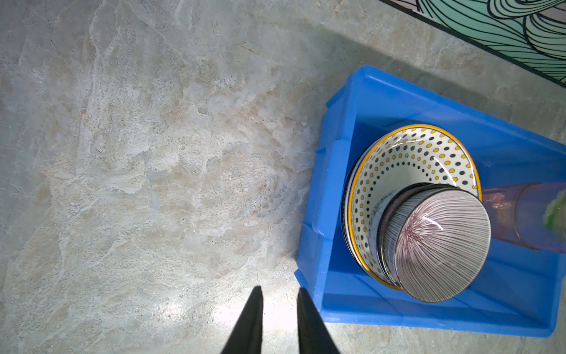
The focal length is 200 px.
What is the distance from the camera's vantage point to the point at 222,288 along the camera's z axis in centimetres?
26.6

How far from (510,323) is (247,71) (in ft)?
1.51

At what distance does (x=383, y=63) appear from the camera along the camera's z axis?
319 mm

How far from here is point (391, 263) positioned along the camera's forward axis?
0.638 feet

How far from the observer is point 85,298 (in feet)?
0.76

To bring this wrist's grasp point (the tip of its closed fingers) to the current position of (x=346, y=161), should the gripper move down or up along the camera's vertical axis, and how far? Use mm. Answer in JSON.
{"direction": "up", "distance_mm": 70}

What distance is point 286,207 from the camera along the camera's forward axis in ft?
0.94

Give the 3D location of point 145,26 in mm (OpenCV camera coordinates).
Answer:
(-163, -178, 244)

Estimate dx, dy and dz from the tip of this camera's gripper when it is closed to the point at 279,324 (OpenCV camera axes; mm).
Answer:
(1, 139, 190)

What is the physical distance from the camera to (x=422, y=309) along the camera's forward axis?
9.21 inches

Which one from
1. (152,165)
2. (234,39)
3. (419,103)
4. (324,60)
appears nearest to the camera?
(419,103)

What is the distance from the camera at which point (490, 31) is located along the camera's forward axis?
35.8 cm

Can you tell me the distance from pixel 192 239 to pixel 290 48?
0.28 metres

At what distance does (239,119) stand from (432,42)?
0.35 metres

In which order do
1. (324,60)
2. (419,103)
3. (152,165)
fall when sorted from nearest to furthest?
(419,103)
(152,165)
(324,60)

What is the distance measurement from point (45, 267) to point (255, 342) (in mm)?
304

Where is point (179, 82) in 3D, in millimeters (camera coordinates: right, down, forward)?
(-127, -119, 253)

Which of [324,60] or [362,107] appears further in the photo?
[324,60]

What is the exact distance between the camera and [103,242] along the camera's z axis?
0.24 m

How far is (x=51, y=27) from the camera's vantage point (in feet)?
0.73

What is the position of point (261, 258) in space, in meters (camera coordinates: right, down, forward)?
(-0.024, 0.099, 0.278)

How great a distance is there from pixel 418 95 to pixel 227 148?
230 mm

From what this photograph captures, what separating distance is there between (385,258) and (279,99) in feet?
0.74

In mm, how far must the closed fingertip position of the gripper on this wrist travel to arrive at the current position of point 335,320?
137

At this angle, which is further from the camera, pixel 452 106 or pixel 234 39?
pixel 234 39

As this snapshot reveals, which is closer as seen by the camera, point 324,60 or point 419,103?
point 419,103

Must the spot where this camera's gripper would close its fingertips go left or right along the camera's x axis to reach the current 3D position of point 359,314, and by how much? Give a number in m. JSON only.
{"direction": "right", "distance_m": 0.081}
